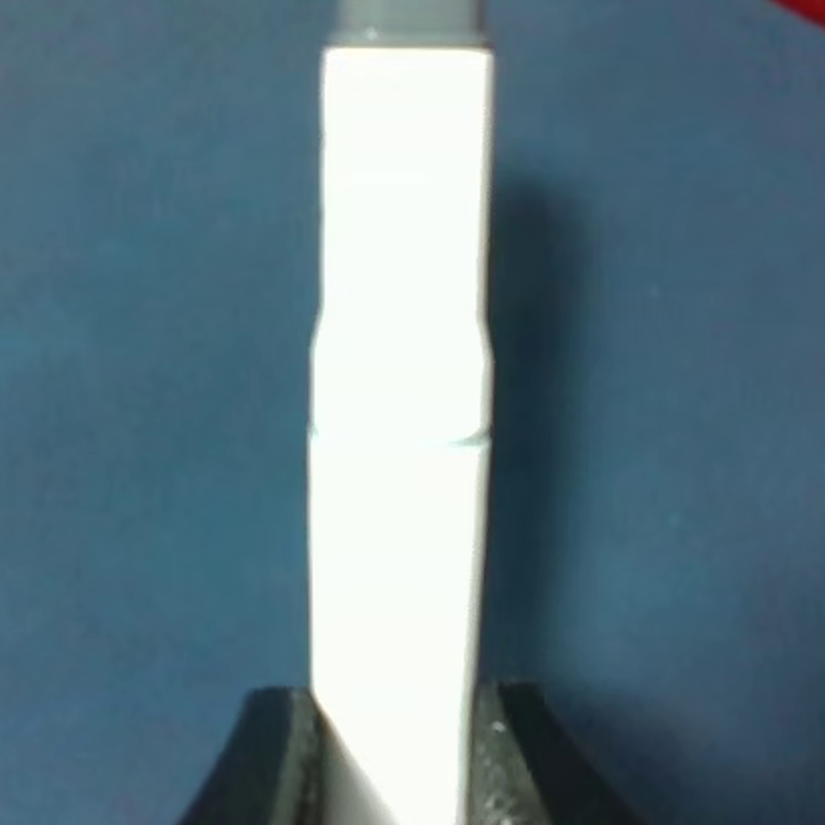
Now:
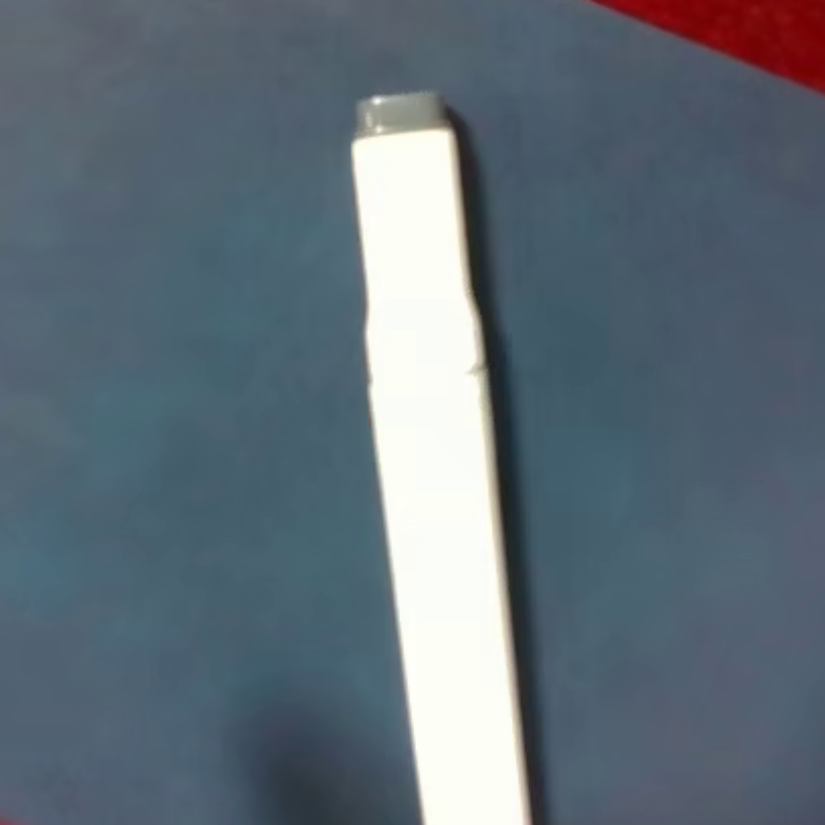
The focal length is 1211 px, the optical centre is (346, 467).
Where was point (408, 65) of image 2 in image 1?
out of view
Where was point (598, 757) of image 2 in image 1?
hidden
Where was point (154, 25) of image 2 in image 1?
out of view
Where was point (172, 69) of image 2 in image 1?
out of view
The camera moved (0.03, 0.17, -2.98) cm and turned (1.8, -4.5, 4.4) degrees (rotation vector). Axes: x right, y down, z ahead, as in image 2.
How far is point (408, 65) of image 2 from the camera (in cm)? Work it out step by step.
In image 1: out of view, so can't triangulate
Depth by eye ≈ 16.8 cm
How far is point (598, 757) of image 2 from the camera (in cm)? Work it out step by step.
In image 1: hidden, so can't triangulate
Depth by eye ≈ 19.1 cm
